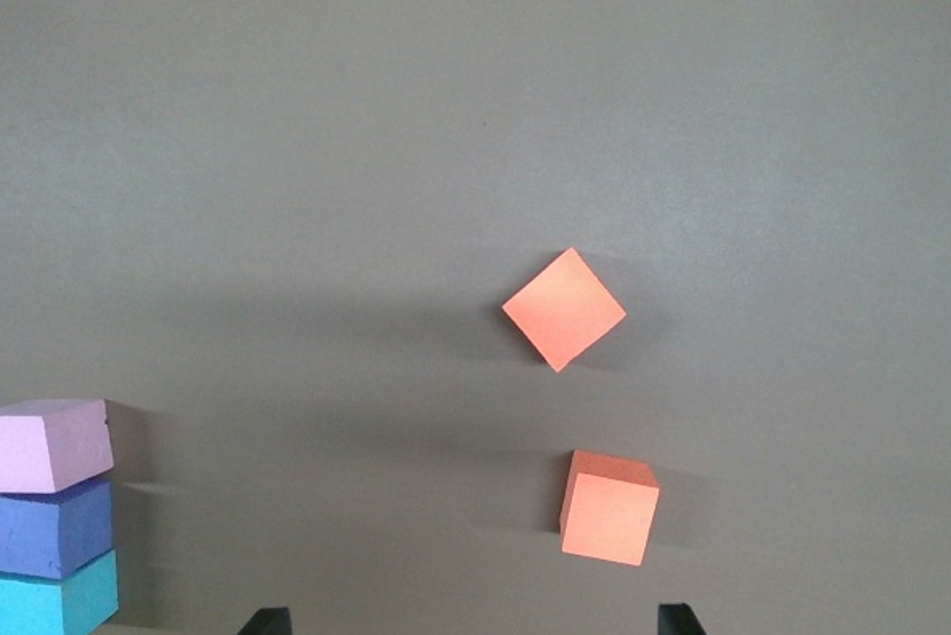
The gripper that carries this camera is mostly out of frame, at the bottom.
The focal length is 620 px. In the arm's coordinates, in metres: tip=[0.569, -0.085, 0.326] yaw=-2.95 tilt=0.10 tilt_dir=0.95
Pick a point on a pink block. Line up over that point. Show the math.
Pink block: pixel (55, 441)
Going straight down, the gripper lands at: (530, 386)
Error right in the image ≈ -0.351 m
Error up in the image ≈ -0.031 m
Image right, in the arm's axes = (cos(yaw), sin(yaw)) = (cos(-2.95), sin(-2.95)) = (-0.982, -0.190)
Image up, in the arm's axes = (-sin(yaw), cos(yaw)) = (0.190, -0.982)
Move = error right × image right + error up × image up = -0.351 × (-0.982, -0.190) + (-0.031) × (0.190, -0.982) = (0.339, 0.097) m
Goal = tip + move = (0.569, -0.085) + (0.339, 0.097) = (0.908, 0.012) m
Distance to move = √(0.339² + 0.097²) = 0.353 m
Lined up before moving (within 0.02 m)? 0.353 ≥ 0.02, so no
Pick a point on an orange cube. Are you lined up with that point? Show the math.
Orange cube: pixel (612, 491)
Going straight down, the gripper lands at: (530, 386)
Error right in the image ≈ 0.060 m
Error up in the image ≈ -0.065 m
Image right, in the arm's axes = (cos(yaw), sin(yaw)) = (cos(-2.95), sin(-2.95)) = (-0.982, -0.190)
Image up, in the arm's axes = (-sin(yaw), cos(yaw)) = (0.190, -0.982)
Move = error right × image right + error up × image up = 0.060 × (-0.982, -0.190) + (-0.065) × (0.190, -0.982) = (-0.071, 0.052) m
Goal = tip + move = (0.569, -0.085) + (-0.071, 0.052) = (0.498, -0.033) m
Distance to move = √((-0.071)² + 0.052²) = 0.088 m
Lined up (within 0.02 m)? 0.088 ≥ 0.02, so no
